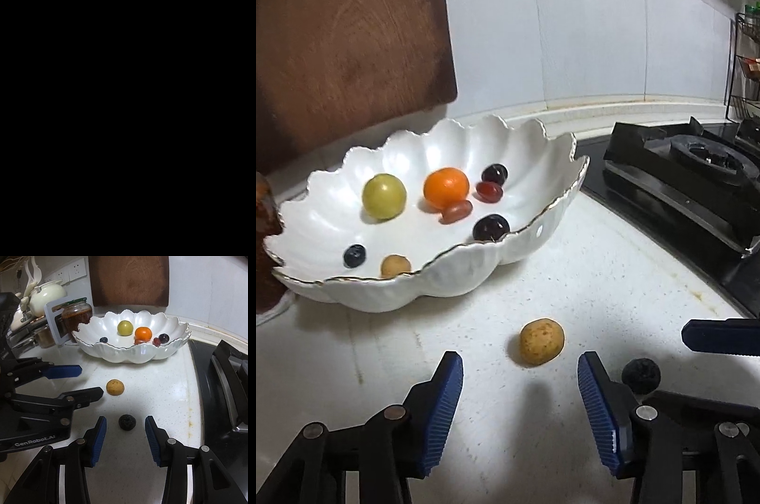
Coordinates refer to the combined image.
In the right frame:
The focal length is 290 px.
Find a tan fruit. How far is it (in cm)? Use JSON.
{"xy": [542, 342], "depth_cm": 15.2}
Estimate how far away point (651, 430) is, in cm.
6.6
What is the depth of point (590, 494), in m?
0.112
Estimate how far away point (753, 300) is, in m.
0.174
